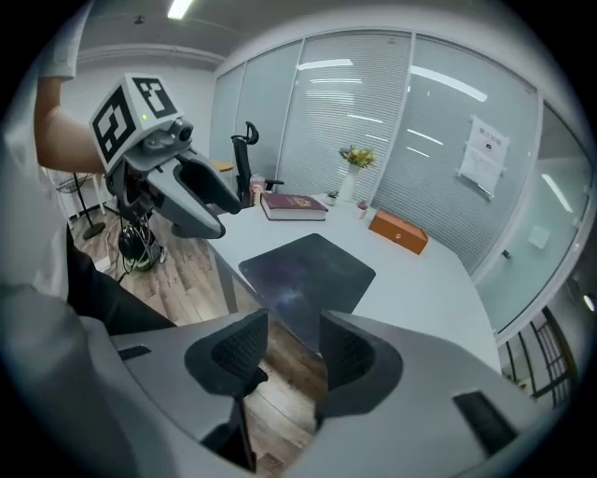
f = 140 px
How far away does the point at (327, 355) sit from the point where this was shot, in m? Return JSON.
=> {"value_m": 0.088}
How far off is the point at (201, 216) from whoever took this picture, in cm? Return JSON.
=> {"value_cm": 12.1}
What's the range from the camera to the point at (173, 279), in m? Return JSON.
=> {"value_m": 0.895}
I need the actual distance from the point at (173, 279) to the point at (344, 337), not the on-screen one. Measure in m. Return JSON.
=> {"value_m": 1.335}
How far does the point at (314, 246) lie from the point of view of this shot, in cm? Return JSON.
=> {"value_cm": 36.9}
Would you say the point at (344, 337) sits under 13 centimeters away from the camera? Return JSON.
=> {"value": true}
